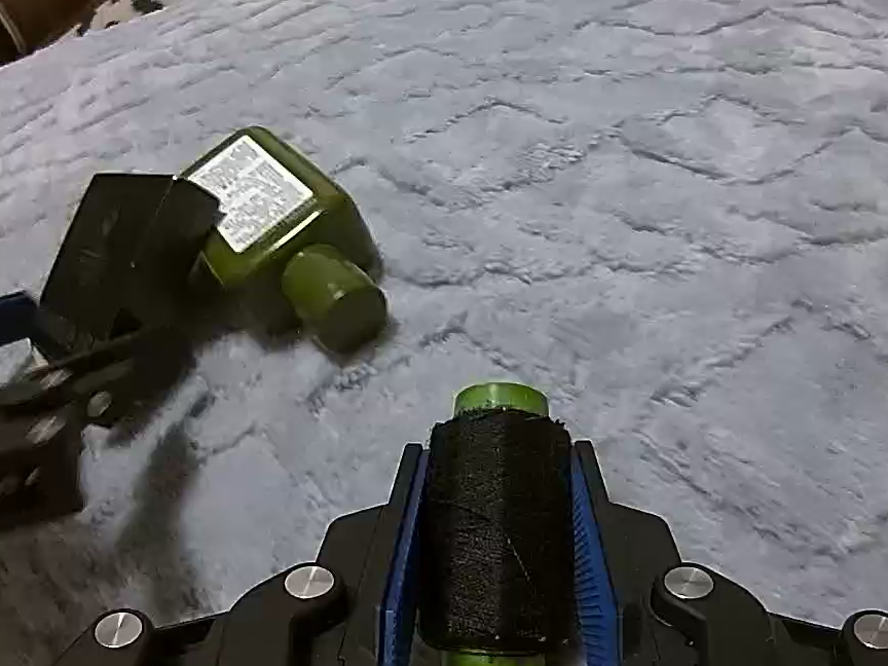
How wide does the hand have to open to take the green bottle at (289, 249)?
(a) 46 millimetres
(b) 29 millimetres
(a) 46 millimetres
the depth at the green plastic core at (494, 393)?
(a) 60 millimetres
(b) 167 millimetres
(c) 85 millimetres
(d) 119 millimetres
(d) 119 millimetres
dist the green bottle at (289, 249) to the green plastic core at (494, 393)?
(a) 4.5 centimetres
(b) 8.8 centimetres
(b) 8.8 centimetres
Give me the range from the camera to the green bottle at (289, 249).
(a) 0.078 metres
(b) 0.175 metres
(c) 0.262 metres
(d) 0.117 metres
(b) 0.175 metres
